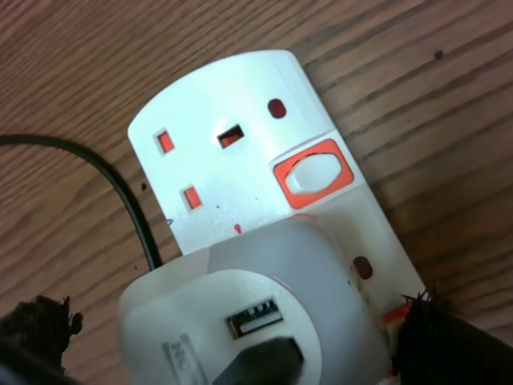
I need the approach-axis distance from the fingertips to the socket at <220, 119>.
4.3 centimetres

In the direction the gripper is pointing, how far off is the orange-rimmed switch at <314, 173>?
2.8 centimetres

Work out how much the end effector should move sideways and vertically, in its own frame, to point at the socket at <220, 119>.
Left: 0.6 centimetres, up: 4.5 centimetres

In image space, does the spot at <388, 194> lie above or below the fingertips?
Above

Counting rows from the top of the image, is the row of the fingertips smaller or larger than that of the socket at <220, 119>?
Larger

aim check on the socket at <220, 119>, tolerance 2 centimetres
No

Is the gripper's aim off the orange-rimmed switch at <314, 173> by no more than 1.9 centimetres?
No

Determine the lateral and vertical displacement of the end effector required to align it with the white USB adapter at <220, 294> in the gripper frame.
Left: 0.4 centimetres, up: 1.6 centimetres

